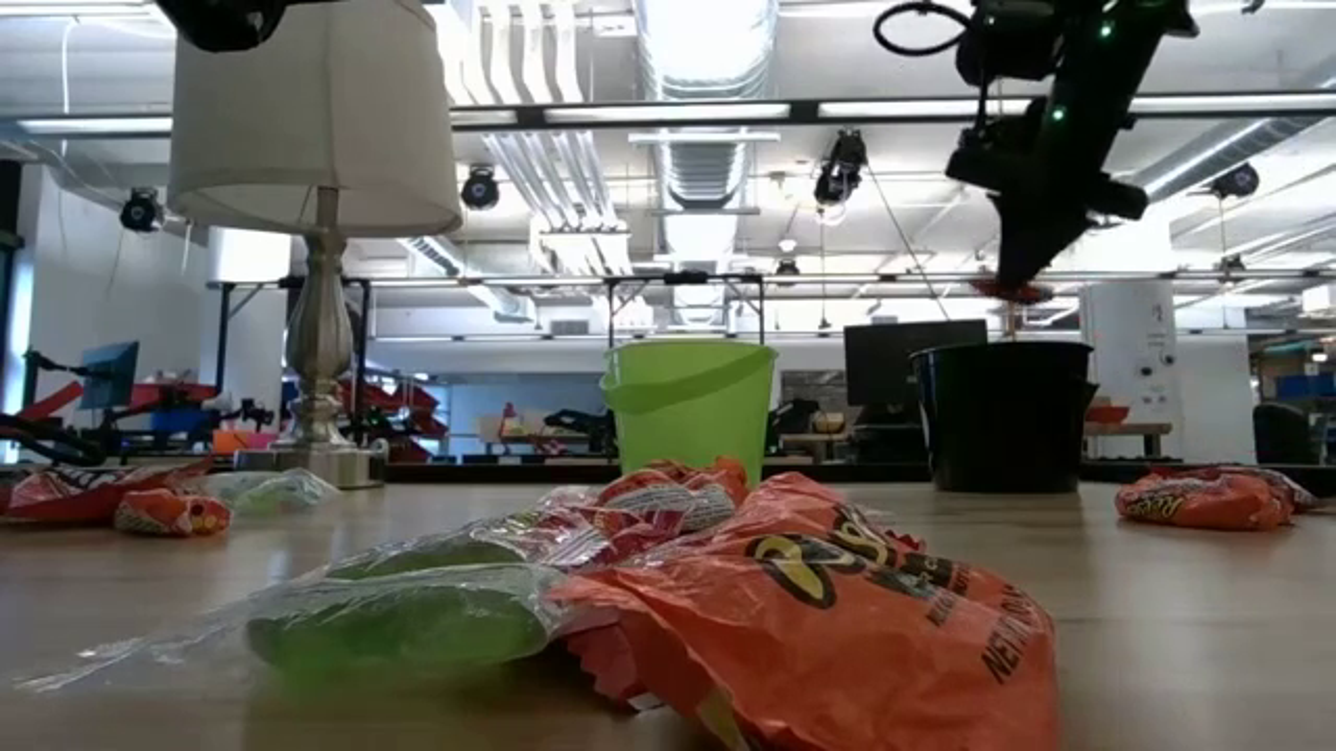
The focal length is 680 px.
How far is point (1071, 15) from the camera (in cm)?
50.8
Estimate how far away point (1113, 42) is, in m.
0.479
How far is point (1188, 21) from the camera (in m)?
0.457
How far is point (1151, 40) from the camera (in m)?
0.477
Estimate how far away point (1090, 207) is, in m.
0.597
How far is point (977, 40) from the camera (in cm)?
54.1
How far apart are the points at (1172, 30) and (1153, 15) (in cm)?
2.1
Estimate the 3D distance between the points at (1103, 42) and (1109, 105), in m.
0.043
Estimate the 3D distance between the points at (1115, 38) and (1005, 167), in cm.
12.2
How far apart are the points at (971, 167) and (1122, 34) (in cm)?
13.2
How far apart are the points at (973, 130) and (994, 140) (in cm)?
2.0
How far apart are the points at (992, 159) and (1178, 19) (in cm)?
14.7
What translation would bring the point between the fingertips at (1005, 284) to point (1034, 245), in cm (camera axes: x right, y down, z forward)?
0.5, -2.6, -3.7
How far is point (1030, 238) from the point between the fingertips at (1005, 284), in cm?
5.1
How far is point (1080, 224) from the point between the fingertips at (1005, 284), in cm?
7.0
